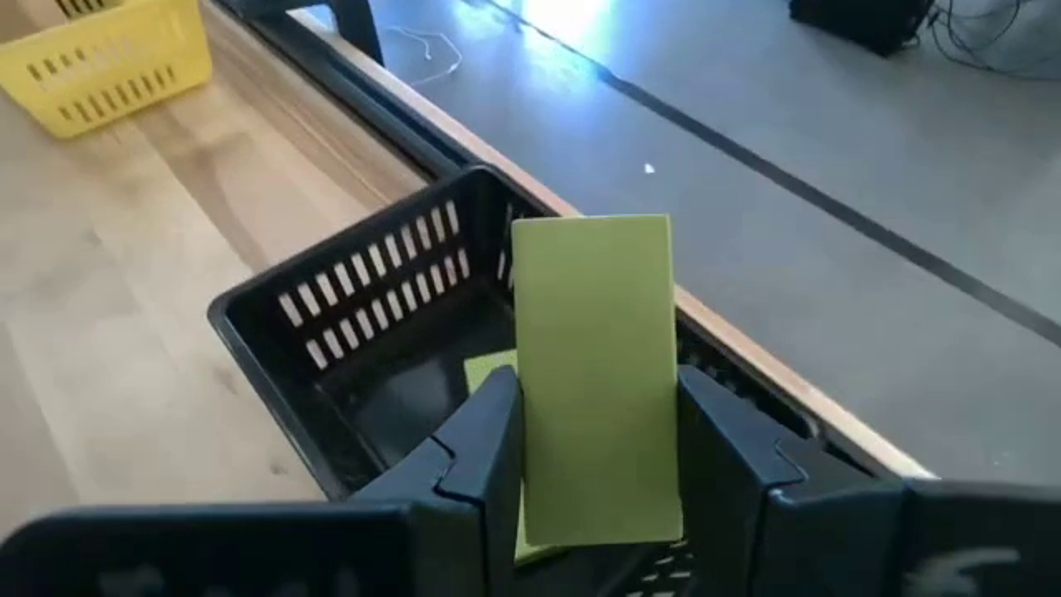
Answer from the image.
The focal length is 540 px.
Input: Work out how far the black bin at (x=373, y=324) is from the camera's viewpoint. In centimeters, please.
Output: about 21.4 centimeters
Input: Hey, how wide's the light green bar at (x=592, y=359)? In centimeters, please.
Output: about 2.9 centimeters
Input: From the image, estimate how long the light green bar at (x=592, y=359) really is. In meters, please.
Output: about 0.061 meters
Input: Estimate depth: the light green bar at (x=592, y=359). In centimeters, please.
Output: about 10.1 centimeters
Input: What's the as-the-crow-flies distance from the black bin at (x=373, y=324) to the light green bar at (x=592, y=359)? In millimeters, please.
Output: about 137 millimeters
